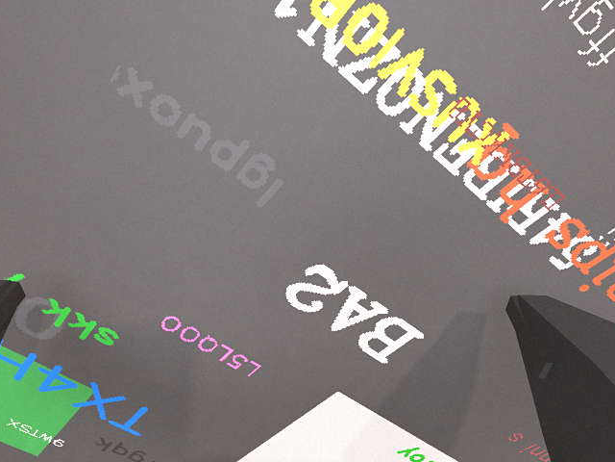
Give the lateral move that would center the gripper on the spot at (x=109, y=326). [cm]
Left: 4.6 centimetres.
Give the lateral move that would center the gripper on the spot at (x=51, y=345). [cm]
Left: 6.5 centimetres.
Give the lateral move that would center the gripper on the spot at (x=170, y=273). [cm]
Left: 2.5 centimetres.
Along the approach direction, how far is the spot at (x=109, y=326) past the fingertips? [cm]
1.3 centimetres.
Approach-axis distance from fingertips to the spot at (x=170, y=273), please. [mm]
13 millimetres.
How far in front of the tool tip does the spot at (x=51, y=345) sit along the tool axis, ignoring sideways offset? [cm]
1.3 centimetres.
